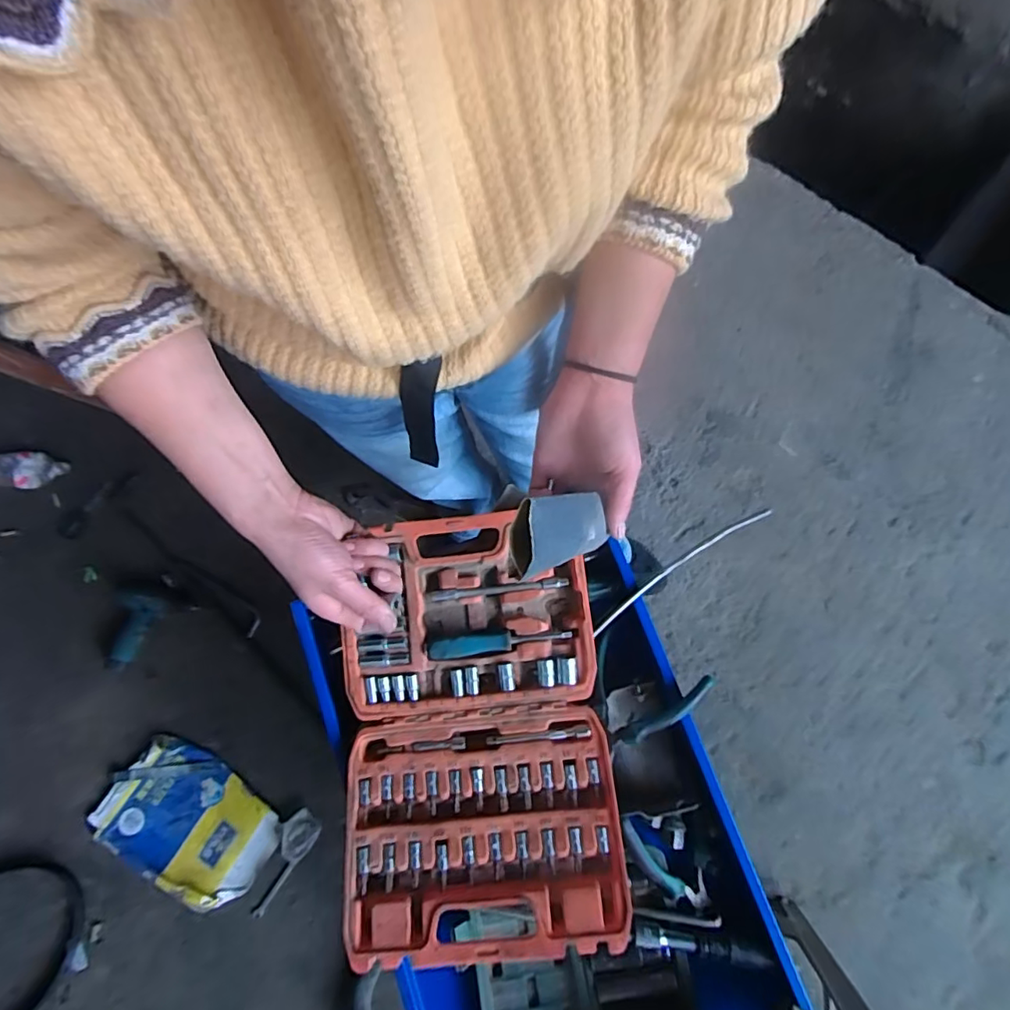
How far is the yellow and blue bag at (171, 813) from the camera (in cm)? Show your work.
Edges: (117, 772), (257, 875)
Physical size across the view: about 36.2 cm
Size in the image = sqrt((257 - 117)^2 + (875 - 772)^2) = 174 px
Focal length: about 560 px
Depth = focal length * physical size / size in the image = 560 * 36.2 / 174 = 116.5 cm
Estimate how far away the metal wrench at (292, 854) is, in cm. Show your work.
Edges: (319, 821), (251, 913)
Physical size across the view: about 22.6 cm
Size in the image = sqrt((319 - 251)^2 + (913 - 821)^2) = 114 px
Depth = focal length * physical size / size in the image = 560 * 22.6 / 114 = 111.0 cm
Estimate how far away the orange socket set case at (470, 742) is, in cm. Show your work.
Edges: (458, 516), (490, 962)
Physical size across the view: about 42.2 cm
Size in the image = sqrt((490 - 458)^2 + (962 - 516)^2) = 447 px
Depth = focal length * physical size / size in the image = 560 * 42.2 / 447 = 52.9 cm
